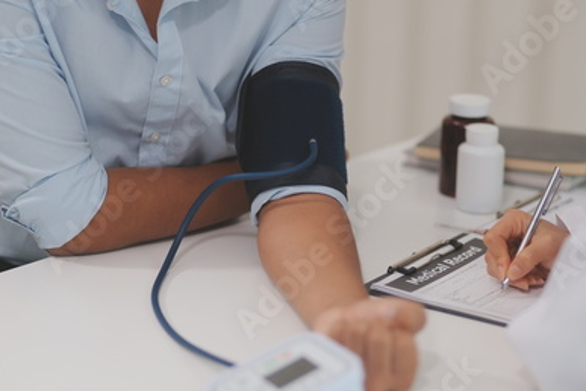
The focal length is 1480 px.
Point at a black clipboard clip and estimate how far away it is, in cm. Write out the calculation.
Pixel: (426, 255)
Edge pixels: (388, 273), (464, 235)
Apparent size = sqrt((464 - 388)**2 + (273 - 235)**2) = 85 px
True size ~ 9.0 cm
Depth = focal length * true size / apparent size = 1480 * 9.0 / 85 = 156.7 cm
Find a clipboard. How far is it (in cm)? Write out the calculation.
Pixel: (453, 282)
Edge pixels: (388, 267), (535, 299)
Apparent size = sqrt((535 - 388)**2 + (299 - 267)**2) = 150 px
True size ~ 15.2 cm
Depth = focal length * true size / apparent size = 1480 * 15.2 / 150 = 150.0 cm
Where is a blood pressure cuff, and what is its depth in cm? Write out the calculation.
Pixel: (291, 126)
Edge pixels: (285, 62), (297, 185)
Apparent size = sqrt((297 - 285)**2 + (185 - 62)**2) = 124 px
True size ~ 13.3 cm
Depth = focal length * true size / apparent size = 1480 * 13.3 / 124 = 158.7 cm
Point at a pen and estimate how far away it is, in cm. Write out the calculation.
Pixel: (539, 212)
Edge pixels: (503, 288), (559, 167)
Apparent size = sqrt((559 - 503)**2 + (288 - 167)**2) = 133 px
True size ~ 13.7 cm
Depth = focal length * true size / apparent size = 1480 * 13.7 / 133 = 152.5 cm
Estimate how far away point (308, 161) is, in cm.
157.0
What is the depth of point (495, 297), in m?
1.458
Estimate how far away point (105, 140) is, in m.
1.655
